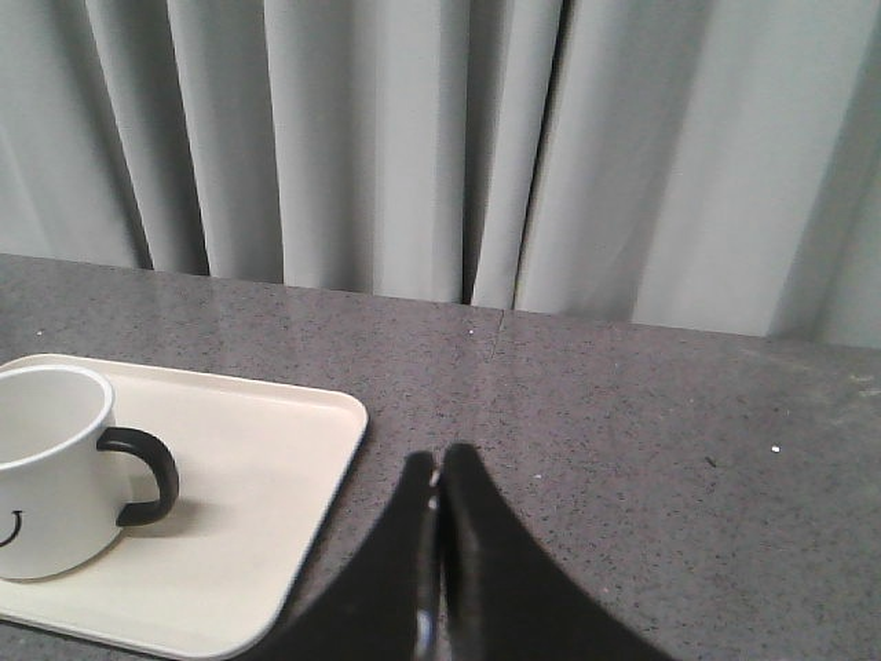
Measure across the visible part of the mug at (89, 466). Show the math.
Physical size: about 10.6 cm
Opposite edges: (89, 369), (89, 558)
Size in pixels = 558 - 369 = 189 px
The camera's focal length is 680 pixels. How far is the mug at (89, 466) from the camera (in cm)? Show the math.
Depth = focal length * physical size / size in pixels = 680 * 10.6 / 189 = 38.1 cm
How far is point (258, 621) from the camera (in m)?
0.36
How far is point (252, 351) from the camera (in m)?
0.59
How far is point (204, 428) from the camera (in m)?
0.49
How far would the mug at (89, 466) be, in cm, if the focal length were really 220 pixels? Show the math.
Depth = focal length * physical size / size in pixels = 220 * 10.6 / 189 = 12.3 cm
